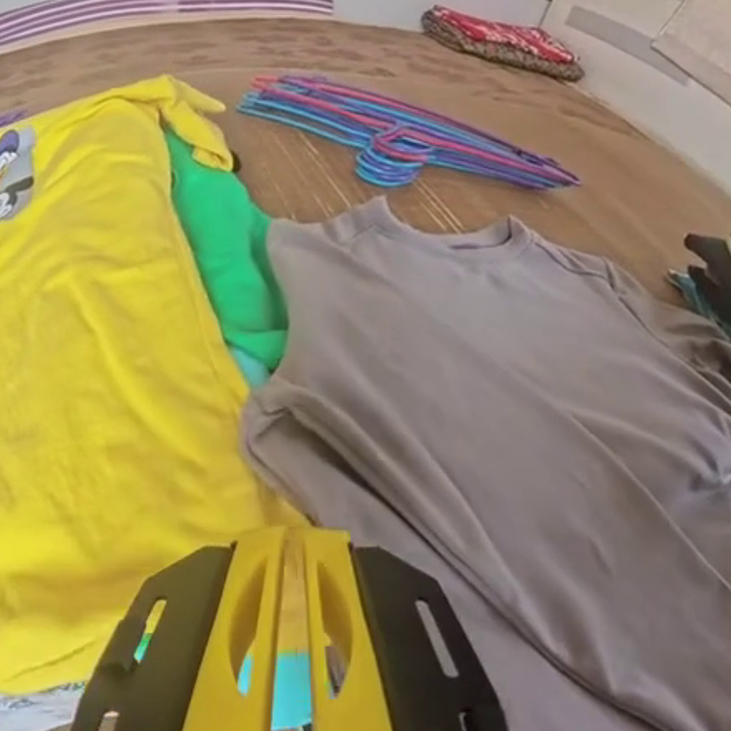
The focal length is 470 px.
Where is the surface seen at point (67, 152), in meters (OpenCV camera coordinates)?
(-0.272, -0.231, 0.395)

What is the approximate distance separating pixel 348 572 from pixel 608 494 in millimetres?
273

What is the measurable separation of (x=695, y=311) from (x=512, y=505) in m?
0.552

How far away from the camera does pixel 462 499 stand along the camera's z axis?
10.30 inches

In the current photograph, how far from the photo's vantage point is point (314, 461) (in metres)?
0.246

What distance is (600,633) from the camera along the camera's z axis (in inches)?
8.60

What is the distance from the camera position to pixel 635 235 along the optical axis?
748 mm

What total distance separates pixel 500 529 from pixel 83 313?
0.303m

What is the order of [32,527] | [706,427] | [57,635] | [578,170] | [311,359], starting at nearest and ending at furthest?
[57,635], [32,527], [311,359], [706,427], [578,170]

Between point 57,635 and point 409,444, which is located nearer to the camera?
point 57,635

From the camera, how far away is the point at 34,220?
35.3cm

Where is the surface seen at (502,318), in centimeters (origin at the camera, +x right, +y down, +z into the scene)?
(12.1, -4.6, 42.3)

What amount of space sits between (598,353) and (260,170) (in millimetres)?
433

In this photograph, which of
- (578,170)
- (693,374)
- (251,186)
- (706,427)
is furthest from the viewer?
(578,170)

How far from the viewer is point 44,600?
6.75 inches

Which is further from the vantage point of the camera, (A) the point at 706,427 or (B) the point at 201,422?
(A) the point at 706,427

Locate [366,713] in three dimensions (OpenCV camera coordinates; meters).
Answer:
(0.002, 0.055, 0.061)

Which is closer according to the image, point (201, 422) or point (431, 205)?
point (201, 422)

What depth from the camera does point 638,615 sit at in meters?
0.232

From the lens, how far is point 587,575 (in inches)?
9.77

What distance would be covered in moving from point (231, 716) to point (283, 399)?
205mm

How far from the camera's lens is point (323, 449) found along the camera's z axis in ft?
0.831

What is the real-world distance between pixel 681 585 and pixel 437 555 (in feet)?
0.585
